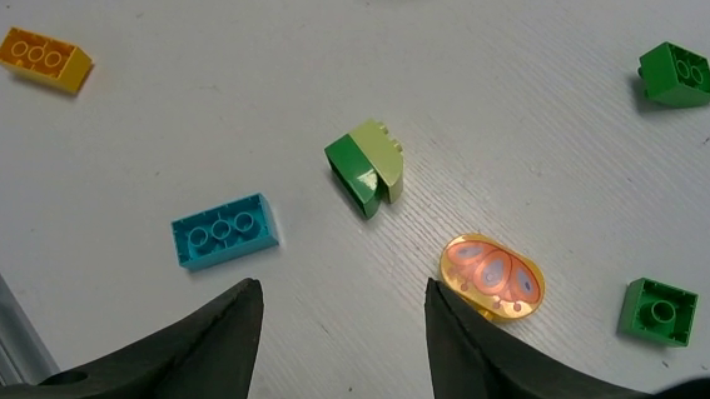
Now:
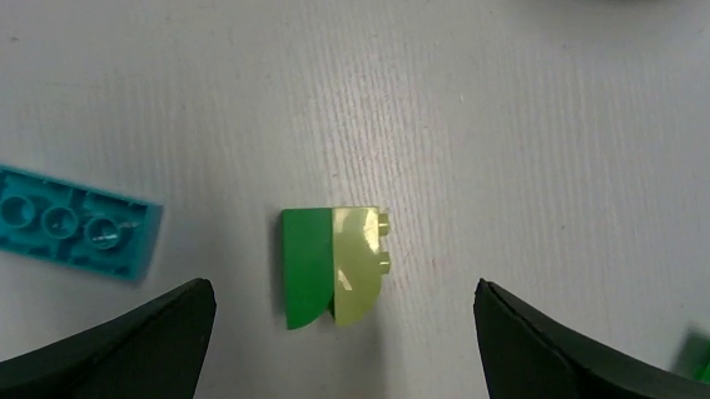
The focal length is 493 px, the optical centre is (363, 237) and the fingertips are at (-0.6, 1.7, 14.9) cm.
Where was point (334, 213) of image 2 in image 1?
[351, 135]
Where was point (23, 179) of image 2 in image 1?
[194, 218]
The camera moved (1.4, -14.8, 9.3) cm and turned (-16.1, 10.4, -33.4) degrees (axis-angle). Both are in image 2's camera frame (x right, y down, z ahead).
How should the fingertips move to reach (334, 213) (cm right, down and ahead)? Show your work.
Match in image 1: (351, 135)
Lens distortion: small
Without the rotation = (351, 135) rotated by (16.1, -10.4, 33.4) degrees = (367, -32)
Shift in y = -32 - 213 = -245 px
Pixels from centre = -32 - 237 = -269 px
Depth = (focal length * move down - pixels from centre * move ahead) / shift = (493 * (-14.8) - (-269) * 9.3) / (-245) = (-7296.4 - (-2501.7)) / (-245) = -4794.7 / (-245) = 19.6 cm
Right of the camera = (x - centre x) * depth / focal length = (334 - 363) * 19.6 / 493 = -1.2 cm
Down from the camera = (y - centre y) * depth / focal length = (213 - 237) * 19.6 / 493 = -1.0 cm
From the fingertips = (right, down, depth) - fingertips = (-1.2, -1.0, 19.6) - (-0.6, 1.7, 14.9) = (-0.6, -2.7, 4.7) cm
Would the fingertips close on that exact spot? no
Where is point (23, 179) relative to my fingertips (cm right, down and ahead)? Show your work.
Match in image 1: (194, 218)
Lens distortion: small
Without the rotation = (194, 218) rotated by (16.1, -10.4, 33.4) degrees = (161, -63)
Shift in y = -63 - 179 = -242 px
Pixels from centre = -63 - 237 = -300 px
Depth = (focal length * move down - pixels from centre * move ahead) / shift = (493 * (-14.8) - (-300) * 9.3) / (-242) = (-7296.4 - (-2790)) / (-242) = -4506.4 / (-242) = 18.6 cm
Right of the camera ~ -13.1 cm
Down from the camera ~ -2.2 cm
From the fingertips = (right, down, depth) - fingertips = (-13.1, -2.2, 18.6) - (-0.6, 1.7, 14.9) = (-12.5, -3.9, 3.7) cm
Would the fingertips close on that exact spot? no
